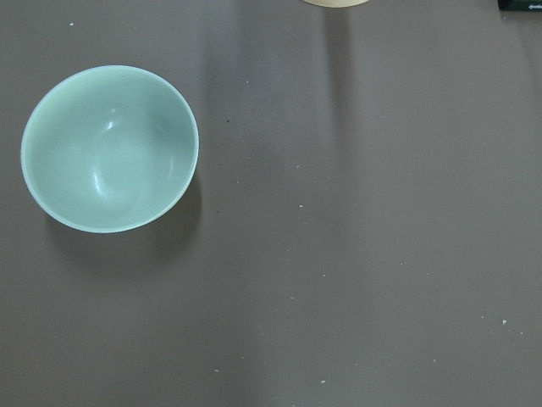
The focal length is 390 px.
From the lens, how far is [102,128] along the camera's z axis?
1.162 ft

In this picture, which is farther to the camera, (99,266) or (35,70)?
(35,70)

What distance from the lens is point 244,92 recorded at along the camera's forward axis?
1.234 ft

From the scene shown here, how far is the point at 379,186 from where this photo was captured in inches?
14.24

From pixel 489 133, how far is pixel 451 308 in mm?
171

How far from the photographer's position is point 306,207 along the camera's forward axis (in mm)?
355

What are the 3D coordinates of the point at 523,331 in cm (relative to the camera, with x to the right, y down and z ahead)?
(22.0, 11.2, 34.0)

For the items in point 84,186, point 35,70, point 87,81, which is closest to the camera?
point 87,81

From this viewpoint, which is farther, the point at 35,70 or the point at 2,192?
the point at 35,70

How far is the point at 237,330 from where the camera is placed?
1.086 ft

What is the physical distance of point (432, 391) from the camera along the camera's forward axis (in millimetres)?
328

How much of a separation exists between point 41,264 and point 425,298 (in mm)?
334

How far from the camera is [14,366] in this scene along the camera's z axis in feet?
1.044

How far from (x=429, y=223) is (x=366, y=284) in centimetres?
8.2

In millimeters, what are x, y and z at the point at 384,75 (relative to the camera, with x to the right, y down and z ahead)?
(111, -124, 385)

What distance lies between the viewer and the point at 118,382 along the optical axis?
31.9 centimetres

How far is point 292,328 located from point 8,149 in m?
0.304

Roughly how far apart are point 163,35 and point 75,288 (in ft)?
0.823

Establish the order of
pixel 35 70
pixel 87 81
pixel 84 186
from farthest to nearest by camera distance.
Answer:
pixel 35 70 > pixel 84 186 > pixel 87 81

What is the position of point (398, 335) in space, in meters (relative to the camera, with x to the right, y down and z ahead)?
(0.108, 0.114, 0.336)

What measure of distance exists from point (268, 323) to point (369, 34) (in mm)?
296

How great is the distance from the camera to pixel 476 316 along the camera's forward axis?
34.1cm

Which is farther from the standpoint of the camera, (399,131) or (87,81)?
(399,131)
